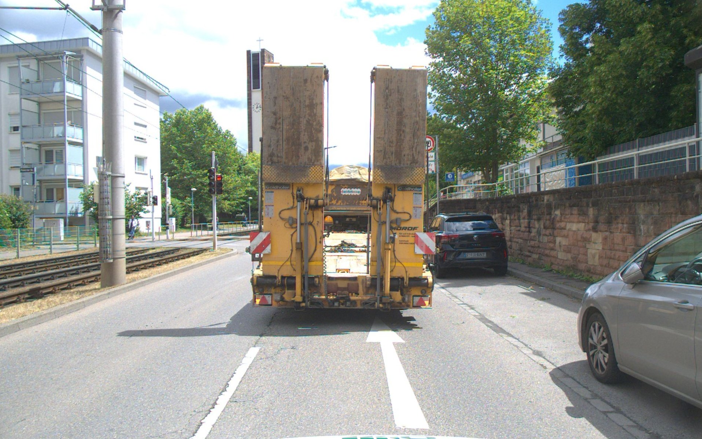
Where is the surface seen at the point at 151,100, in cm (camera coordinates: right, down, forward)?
(-1783, -1020, 5344)

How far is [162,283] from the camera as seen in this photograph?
13.5 m

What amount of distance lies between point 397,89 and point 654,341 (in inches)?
186

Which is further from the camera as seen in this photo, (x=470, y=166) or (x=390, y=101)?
(x=470, y=166)

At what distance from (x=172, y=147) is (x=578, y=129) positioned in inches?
2018

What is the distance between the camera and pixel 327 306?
826 centimetres

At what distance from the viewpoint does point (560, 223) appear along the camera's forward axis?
13.6 meters

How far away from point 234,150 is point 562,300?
59.6m

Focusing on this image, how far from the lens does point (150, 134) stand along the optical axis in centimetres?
5302

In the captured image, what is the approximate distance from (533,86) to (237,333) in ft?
74.8

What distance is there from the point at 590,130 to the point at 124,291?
13383mm

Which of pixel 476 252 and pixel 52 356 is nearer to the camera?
pixel 52 356

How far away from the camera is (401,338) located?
25.5 ft

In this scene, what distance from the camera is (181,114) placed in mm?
64501

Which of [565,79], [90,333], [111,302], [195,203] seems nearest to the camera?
[90,333]

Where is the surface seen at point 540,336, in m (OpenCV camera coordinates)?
(2.40, 1.41, 7.52)

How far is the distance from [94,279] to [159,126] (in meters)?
41.6

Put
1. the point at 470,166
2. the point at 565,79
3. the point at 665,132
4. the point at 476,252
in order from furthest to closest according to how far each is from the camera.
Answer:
the point at 470,166 > the point at 565,79 > the point at 665,132 > the point at 476,252

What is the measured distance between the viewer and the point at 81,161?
43.9 meters

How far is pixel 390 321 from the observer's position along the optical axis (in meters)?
8.82

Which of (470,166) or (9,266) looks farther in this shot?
(470,166)

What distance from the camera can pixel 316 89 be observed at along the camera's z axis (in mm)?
8006

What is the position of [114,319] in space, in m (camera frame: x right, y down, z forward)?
(-3.54, 1.43, 8.95)
